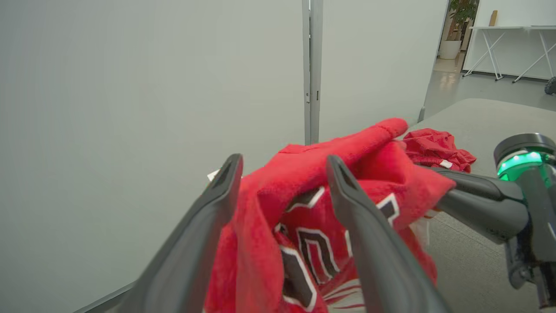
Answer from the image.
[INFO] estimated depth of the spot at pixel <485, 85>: 286.8 centimetres
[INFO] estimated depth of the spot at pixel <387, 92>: 106.1 centimetres
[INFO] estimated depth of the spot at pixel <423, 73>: 122.2 centimetres
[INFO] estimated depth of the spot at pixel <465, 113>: 87.2 centimetres
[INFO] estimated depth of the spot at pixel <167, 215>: 60.2 centimetres
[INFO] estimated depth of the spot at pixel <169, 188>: 57.8 centimetres
